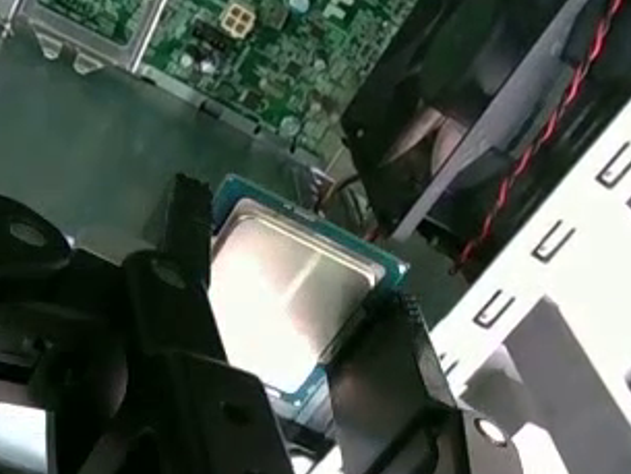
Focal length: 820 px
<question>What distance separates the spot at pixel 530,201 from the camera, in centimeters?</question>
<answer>20.3</answer>
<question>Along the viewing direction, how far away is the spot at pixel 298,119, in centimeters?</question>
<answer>34.6</answer>
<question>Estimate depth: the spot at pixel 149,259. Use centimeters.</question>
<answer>11.3</answer>
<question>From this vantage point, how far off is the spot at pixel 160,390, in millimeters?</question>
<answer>87</answer>
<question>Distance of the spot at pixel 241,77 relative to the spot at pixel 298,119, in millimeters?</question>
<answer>30</answer>
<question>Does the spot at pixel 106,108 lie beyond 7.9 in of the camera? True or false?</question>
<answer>True.</answer>
